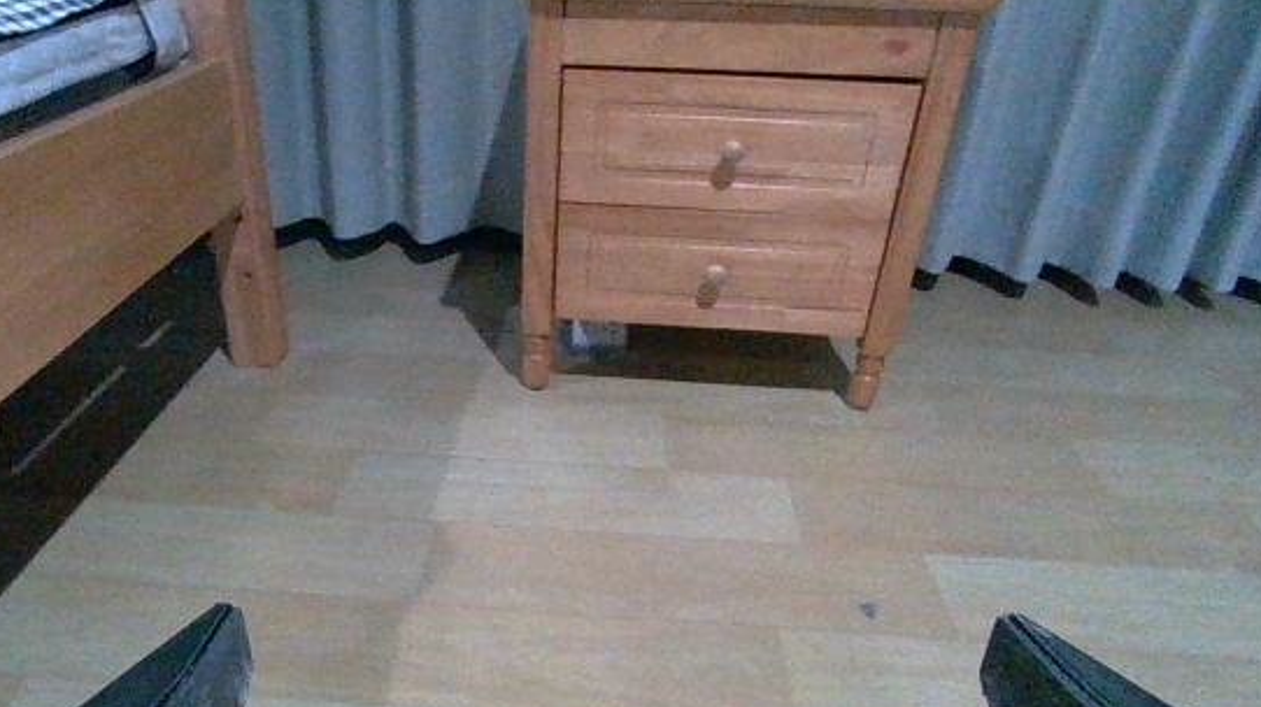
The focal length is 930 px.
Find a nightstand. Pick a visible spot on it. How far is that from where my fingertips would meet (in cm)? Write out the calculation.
Where the fingertips would meet: pixel (611, 648), depth: about 10.2 cm
Nightstand: pixel (741, 108), depth: about 96.4 cm
Ahead = object depth - fingertip depth = 96.4 - 10.2 = 86.2 cm
Right of the fingertips: about 21.1 cm
Down from the fingertips: about -38.0 cm
Total distance = sqrt(ahead^2 + right^2 + down^2) = sqrt(86.2^2 + 21.1^2 + (-38.0)^2) = 96.5 cm
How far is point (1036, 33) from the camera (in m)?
1.215
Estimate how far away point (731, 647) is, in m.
0.798
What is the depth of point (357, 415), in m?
1.118
